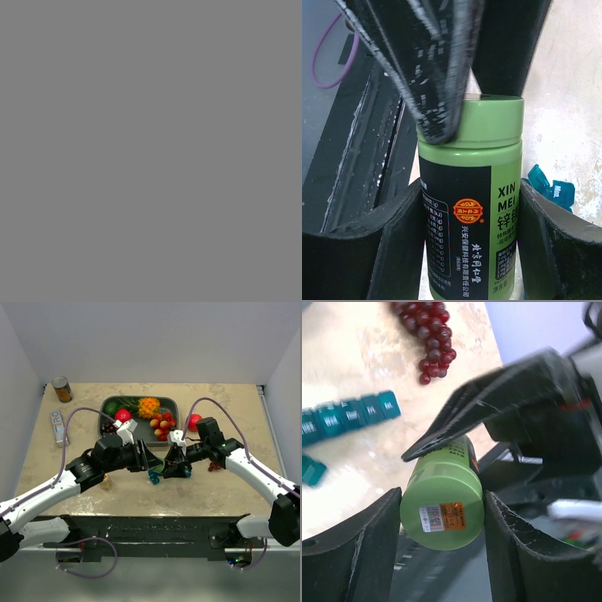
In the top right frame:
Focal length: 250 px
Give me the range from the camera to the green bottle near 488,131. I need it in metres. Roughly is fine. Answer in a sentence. The z-distance from the camera to the green bottle near 488,131 is 0.09 metres.
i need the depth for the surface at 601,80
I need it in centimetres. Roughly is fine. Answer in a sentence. Along the camera's viewing axis, the surface at 601,80 is 34 centimetres out.
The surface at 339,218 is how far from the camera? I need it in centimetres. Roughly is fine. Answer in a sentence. The surface at 339,218 appears at a camera distance of 34 centimetres.
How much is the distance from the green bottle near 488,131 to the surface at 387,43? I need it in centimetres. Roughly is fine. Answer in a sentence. The straight-line distance between the green bottle near 488,131 and the surface at 387,43 is 5 centimetres.
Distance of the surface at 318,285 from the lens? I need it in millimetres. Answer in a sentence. In this image, the depth of the surface at 318,285 is roughly 49 millimetres.
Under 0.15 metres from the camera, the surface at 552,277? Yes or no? Yes.
